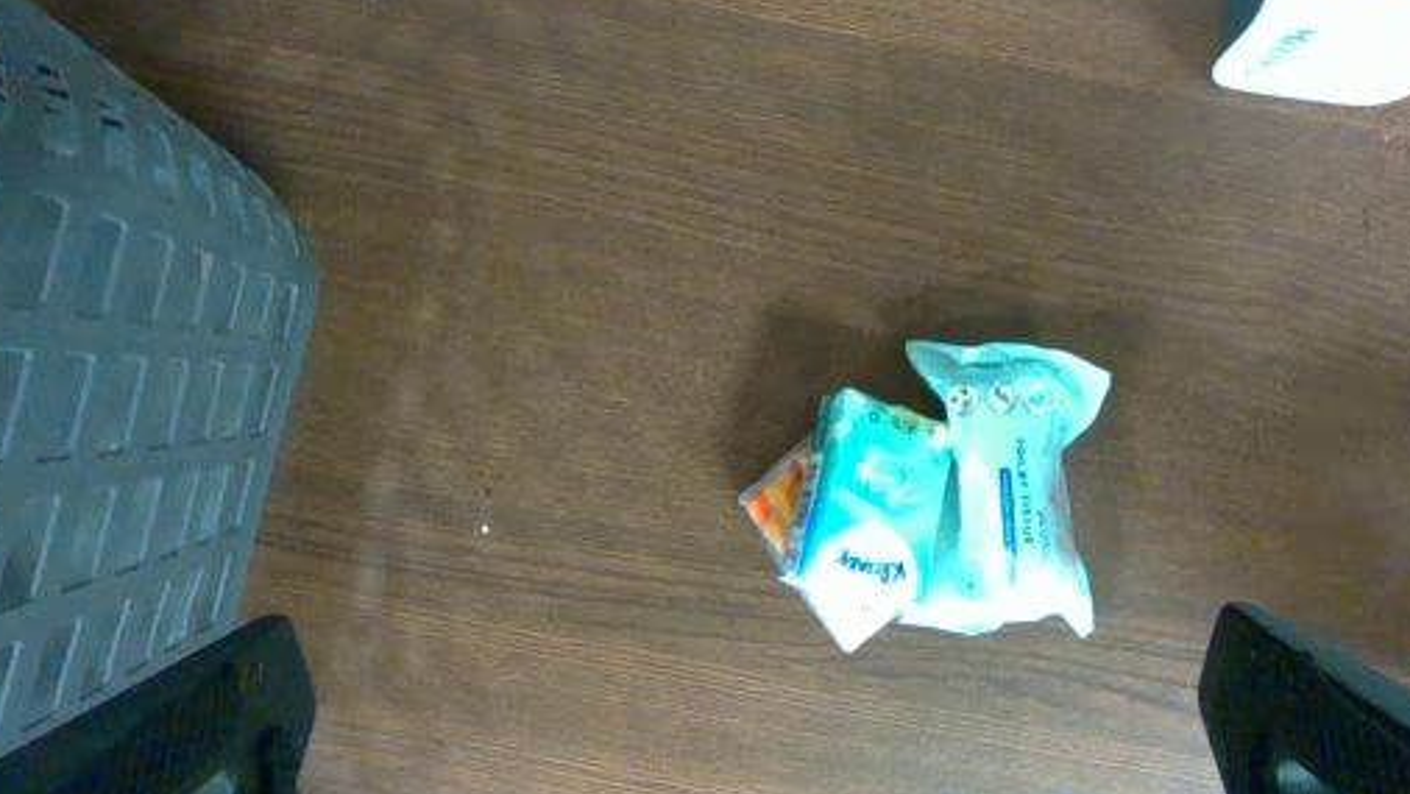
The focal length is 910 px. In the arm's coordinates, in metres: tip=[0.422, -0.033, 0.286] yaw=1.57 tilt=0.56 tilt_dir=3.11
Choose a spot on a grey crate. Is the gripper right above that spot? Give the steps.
Grey crate: pixel (96, 279)
Where the gripper would land: (742, 495)
Error right in the picture ≈ -0.167 m
Error up in the picture ≈ 0.062 m
Picture right, in the arm's axes = (cos(yaw), sin(yaw)) = (cos(1.57), sin(1.57)) = (0.001, 1.000)
Picture up, in the arm's axes = (-sin(yaw), cos(yaw)) = (-1.000, 0.001)
Move = error right * picture right + error up * picture up = -0.167 * (0.001, 1.000) + 0.062 * (-1.000, 0.001) = (-0.062, -0.167) m
New position = tip + move = (0.422, -0.033) + (-0.062, -0.167) = (0.360, -0.200) m
Distance to move = sqrt((-0.062)^2 + (-0.167)^2) = 0.178 m
Lined up (within 0.02 m)? 0.178 >= 0.02, so no
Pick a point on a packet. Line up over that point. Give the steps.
Packet: pixel (1024, 394)
Where the gripper would land: (742, 495)
Error right in the picture ≈ 0.108 m
Error up in the picture ≈ 0.042 m
Picture right, in the arm's axes = (cos(yaw), sin(yaw)) = (cos(1.57), sin(1.57)) = (0.001, 1.000)
Picture up, in the arm's axes = (-sin(yaw), cos(yaw)) = (-1.000, 0.001)
Move = error right * picture right + error up * picture up = 0.108 * (0.001, 1.000) + 0.042 * (-1.000, 0.001) = (-0.042, 0.108) m
New position = tip + move = (0.422, -0.033) + (-0.042, 0.108) = (0.380, 0.075) m
Distance to move = sqrt((-0.042)^2 + 0.108^2) = 0.116 m
Lined up before moving (within 0.02 m)? 0.116 >= 0.02, so no
